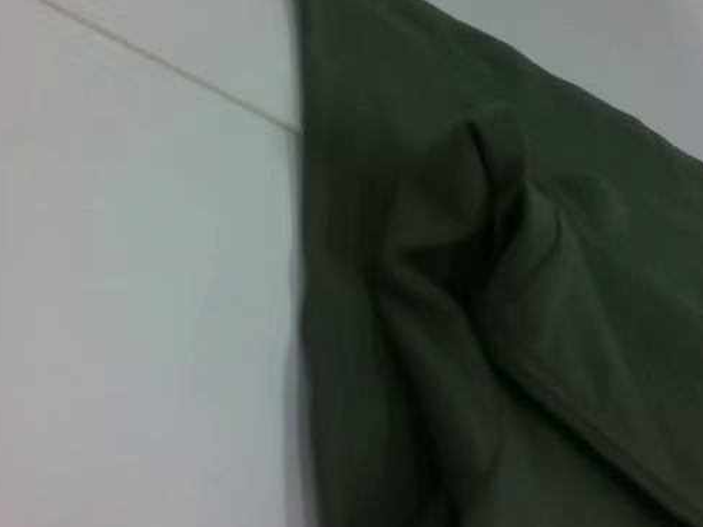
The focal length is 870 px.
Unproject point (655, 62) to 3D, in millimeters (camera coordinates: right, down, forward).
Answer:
(211, -141, 627)

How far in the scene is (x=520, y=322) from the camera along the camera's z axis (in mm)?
309

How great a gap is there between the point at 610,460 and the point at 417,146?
14.1 cm

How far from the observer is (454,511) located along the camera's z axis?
0.246 metres

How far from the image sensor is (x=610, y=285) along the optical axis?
0.380 m

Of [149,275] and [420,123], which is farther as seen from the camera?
[420,123]

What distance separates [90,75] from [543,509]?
0.193 meters

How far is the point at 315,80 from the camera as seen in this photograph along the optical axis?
13.55 inches

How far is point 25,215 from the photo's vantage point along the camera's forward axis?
22.1 cm

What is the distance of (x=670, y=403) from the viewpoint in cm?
35.5

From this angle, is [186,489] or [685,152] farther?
[685,152]

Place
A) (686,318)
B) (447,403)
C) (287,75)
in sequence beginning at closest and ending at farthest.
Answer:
(447,403)
(287,75)
(686,318)

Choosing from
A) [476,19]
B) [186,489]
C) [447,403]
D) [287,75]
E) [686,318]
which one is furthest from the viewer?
[476,19]

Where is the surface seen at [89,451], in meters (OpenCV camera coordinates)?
(-0.059, 0.042, 0.193)

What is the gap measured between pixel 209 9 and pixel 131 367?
17.1 cm

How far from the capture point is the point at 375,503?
23.1 centimetres

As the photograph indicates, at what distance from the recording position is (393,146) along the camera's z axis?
0.348m

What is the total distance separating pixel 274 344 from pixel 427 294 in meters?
0.067

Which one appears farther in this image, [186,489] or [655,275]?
[655,275]

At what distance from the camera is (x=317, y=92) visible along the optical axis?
13.36 inches

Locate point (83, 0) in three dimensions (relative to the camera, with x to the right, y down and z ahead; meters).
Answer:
(-0.090, -0.088, 0.289)

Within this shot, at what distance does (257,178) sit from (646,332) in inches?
7.33

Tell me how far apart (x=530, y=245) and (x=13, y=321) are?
0.168 meters
